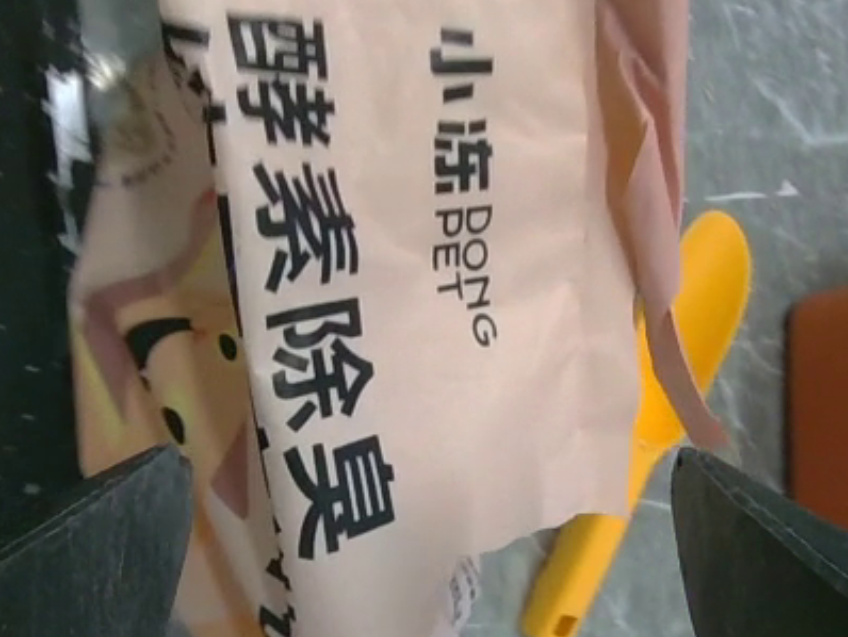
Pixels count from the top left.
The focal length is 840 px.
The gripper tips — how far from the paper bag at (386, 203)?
The paper bag at (386, 203) is 2.1 in away.
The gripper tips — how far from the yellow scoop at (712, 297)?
The yellow scoop at (712, 297) is 12.0 in away.
